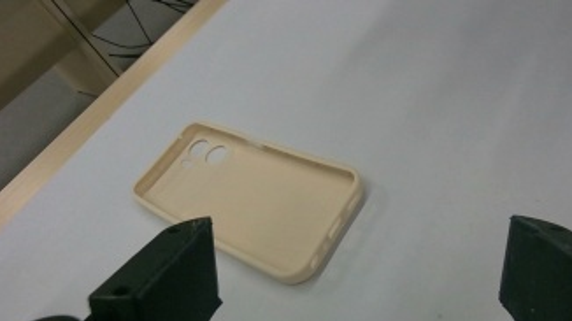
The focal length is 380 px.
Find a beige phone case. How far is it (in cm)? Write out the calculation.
Position in the image: (279, 197)
Endpoints: (220, 246), (274, 145)
Span in pixels = √((274 - 220)² + (246 - 145)²) = 115 px
Real span ≈ 8.1 cm
Depth = focal length · real span / span in pixels = 380 · 8.1 / 115 = 26.8 cm
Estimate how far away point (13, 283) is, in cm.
27.9
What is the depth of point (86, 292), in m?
0.253
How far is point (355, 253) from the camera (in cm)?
21.2
